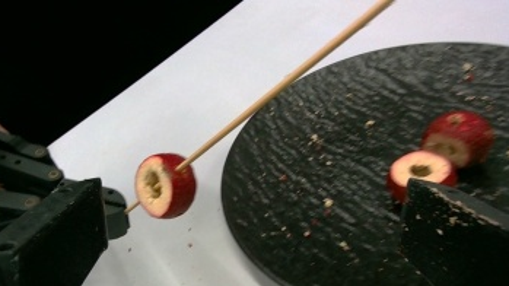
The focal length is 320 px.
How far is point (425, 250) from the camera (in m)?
0.083
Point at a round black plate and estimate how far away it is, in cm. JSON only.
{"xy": [312, 213], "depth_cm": 19.0}
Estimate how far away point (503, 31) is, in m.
0.238
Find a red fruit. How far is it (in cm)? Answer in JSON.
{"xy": [165, 186], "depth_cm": 13.6}
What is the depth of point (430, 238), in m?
0.081
